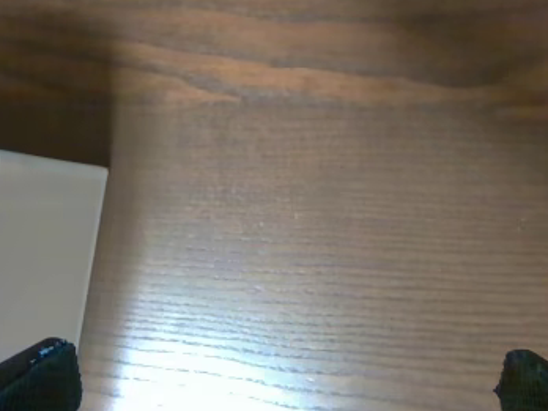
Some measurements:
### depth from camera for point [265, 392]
approximately 28.3 centimeters

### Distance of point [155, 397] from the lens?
approximately 28.9 centimeters

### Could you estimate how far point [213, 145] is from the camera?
approximately 28.5 centimeters

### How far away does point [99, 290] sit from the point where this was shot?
approximately 29.1 centimeters

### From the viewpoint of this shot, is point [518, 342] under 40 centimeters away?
yes

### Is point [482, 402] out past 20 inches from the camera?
no

